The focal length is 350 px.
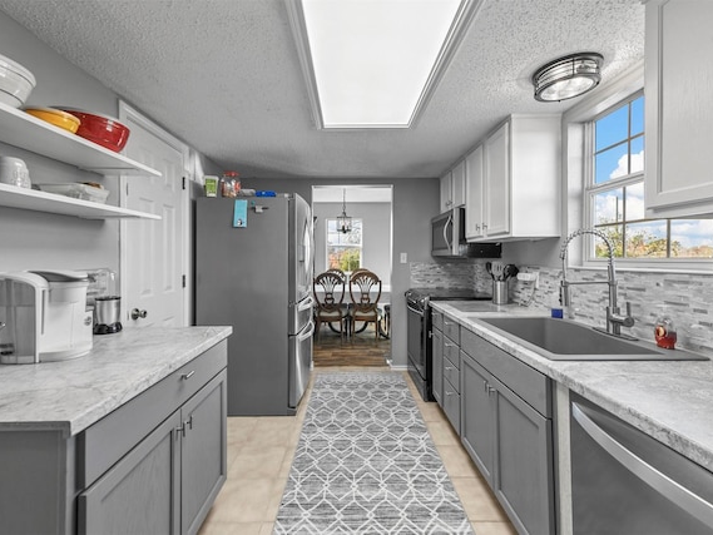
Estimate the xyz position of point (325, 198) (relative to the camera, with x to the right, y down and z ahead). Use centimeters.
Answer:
(-62, -134, 688)

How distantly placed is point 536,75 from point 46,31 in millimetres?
2167

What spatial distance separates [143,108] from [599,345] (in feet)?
9.26

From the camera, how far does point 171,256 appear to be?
2516 mm

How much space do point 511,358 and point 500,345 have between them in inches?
3.7

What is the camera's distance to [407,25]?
1487 millimetres

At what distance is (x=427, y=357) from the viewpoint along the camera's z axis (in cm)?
304

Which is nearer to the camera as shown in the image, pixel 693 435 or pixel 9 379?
pixel 693 435

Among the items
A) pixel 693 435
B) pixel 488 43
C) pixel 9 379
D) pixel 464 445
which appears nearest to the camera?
pixel 693 435

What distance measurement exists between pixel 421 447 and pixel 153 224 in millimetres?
2260

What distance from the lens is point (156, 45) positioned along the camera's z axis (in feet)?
4.95

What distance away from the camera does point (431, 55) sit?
1.70 meters

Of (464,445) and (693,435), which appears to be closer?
(693,435)

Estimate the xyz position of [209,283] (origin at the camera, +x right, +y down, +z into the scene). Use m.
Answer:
(-1.17, 0.13, 2.78)

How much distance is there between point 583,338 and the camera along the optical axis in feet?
6.09

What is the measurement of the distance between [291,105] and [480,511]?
7.84 ft

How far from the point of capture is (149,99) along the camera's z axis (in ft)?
6.56

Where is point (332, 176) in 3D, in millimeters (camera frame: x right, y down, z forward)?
(-267, -1006, 3890)

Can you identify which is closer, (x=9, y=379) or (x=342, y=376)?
(x=9, y=379)

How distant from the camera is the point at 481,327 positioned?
6.11 ft

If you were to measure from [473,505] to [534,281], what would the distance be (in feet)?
5.09

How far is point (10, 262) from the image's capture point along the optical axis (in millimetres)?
1271

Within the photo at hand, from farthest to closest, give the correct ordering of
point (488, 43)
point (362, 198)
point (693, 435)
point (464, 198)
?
point (362, 198) → point (464, 198) → point (488, 43) → point (693, 435)
